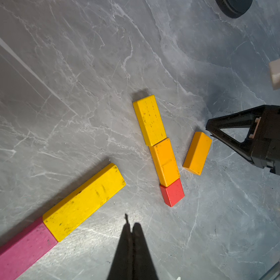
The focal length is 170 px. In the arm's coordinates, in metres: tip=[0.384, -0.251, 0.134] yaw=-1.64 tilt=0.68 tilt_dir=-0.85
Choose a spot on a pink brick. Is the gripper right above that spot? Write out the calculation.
Pink brick: pixel (15, 252)
Spot straight below the gripper: (87, 186)
Error right in the image ≈ -0.067 m
Error up in the image ≈ -0.049 m
Image right, in the arm's axes = (cos(yaw), sin(yaw)) = (cos(-1.64), sin(-1.64)) = (-0.069, -0.998)
Image up, in the arm's axes = (-sin(yaw), cos(yaw)) = (0.998, -0.069)
Move = error right × image right + error up × image up = -0.067 × (-0.069, -0.998) + (-0.049) × (0.998, -0.069) = (-0.044, 0.070) m
Target = tip + move = (0.384, -0.251) + (-0.044, 0.070) = (0.340, -0.181) m
Length of the move = √((-0.044)² + 0.070²) = 0.083 m
Lined up (within 0.02 m)? 0.083 ≥ 0.02, so no
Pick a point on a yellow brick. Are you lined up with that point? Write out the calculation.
Yellow brick: pixel (148, 120)
Spot straight below the gripper: (87, 186)
Error right in the image ≈ 0.081 m
Error up in the image ≈ 0.072 m
Image right, in the arm's axes = (cos(yaw), sin(yaw)) = (cos(-1.64), sin(-1.64)) = (-0.069, -0.998)
Image up, in the arm's axes = (-sin(yaw), cos(yaw)) = (0.998, -0.069)
Move = error right × image right + error up × image up = 0.081 × (-0.069, -0.998) + 0.072 × (0.998, -0.069) = (0.066, -0.086) m
Target = tip + move = (0.384, -0.251) + (0.066, -0.086) = (0.450, -0.337) m
Length of the move = √(0.066² + (-0.086)²) = 0.108 m
Lined up (within 0.02 m)? 0.108 ≥ 0.02, so no
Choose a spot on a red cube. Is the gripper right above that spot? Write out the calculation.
Red cube: pixel (172, 192)
Spot straight below the gripper: (87, 186)
Error right in the image ≈ 0.123 m
Error up in the image ≈ -0.026 m
Image right, in the arm's axes = (cos(yaw), sin(yaw)) = (cos(-1.64), sin(-1.64)) = (-0.069, -0.998)
Image up, in the arm's axes = (-sin(yaw), cos(yaw)) = (0.998, -0.069)
Move = error right × image right + error up × image up = 0.123 × (-0.069, -0.998) + (-0.026) × (0.998, -0.069) = (-0.034, -0.121) m
Target = tip + move = (0.384, -0.251) + (-0.034, -0.121) = (0.350, -0.372) m
Length of the move = √((-0.034)² + (-0.121)²) = 0.126 m
Lined up (within 0.02 m)? 0.126 ≥ 0.02, so no
